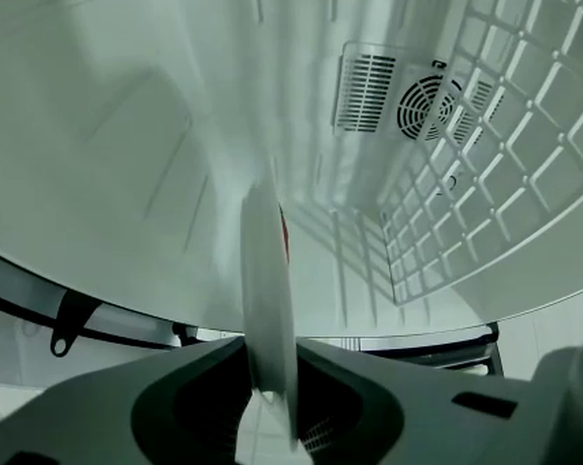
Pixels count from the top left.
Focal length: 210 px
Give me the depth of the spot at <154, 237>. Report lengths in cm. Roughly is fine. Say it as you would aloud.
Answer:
fourteen centimetres
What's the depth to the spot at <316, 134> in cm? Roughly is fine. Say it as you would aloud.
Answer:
twenty-three centimetres
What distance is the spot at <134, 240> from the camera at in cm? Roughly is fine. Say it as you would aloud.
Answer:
twelve centimetres
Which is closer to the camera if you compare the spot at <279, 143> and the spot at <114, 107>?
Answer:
the spot at <114, 107>
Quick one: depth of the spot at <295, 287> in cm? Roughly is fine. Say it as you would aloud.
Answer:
twenty-seven centimetres
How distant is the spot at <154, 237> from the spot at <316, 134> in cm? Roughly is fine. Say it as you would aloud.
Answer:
twenty centimetres
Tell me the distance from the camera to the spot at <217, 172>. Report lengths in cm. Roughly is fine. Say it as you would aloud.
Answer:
twenty-four centimetres
